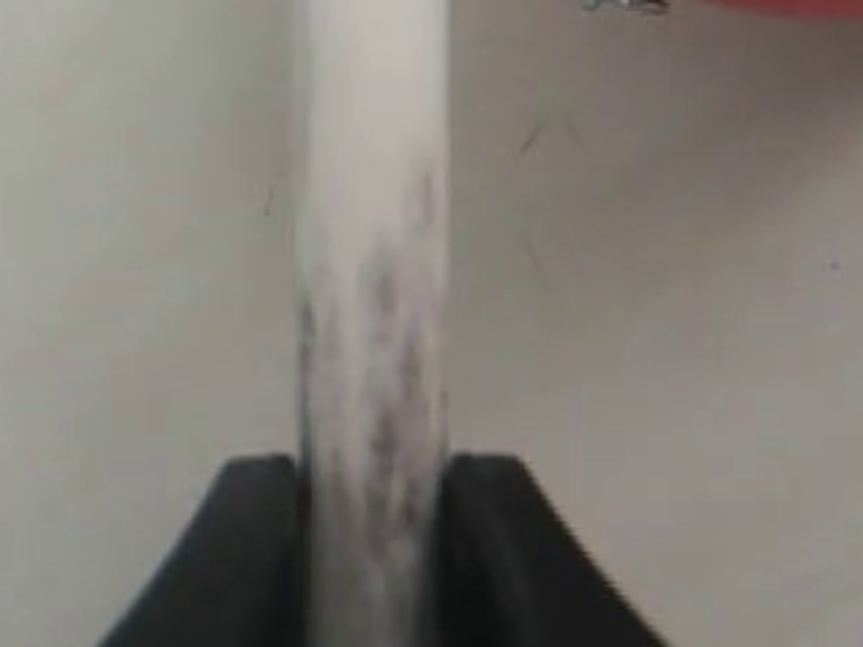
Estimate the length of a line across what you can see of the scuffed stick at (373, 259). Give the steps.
Physical size ≈ 1.2 cm
Endpoints: (296, 259), (449, 259)
Apparent size = 449 − 296 = 153 px
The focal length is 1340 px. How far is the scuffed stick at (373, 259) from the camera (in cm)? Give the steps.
Depth = focal length × physical size ÷ apparent size = 1340 × 1.2 ÷ 153 = 10.5 cm
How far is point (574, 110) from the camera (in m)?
0.289
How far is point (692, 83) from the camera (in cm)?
27.6
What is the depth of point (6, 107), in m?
0.377
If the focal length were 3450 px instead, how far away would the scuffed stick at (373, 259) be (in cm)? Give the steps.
Depth = focal length × physical size ÷ apparent size = 3450 × 1.2 ÷ 153 = 27.1 cm
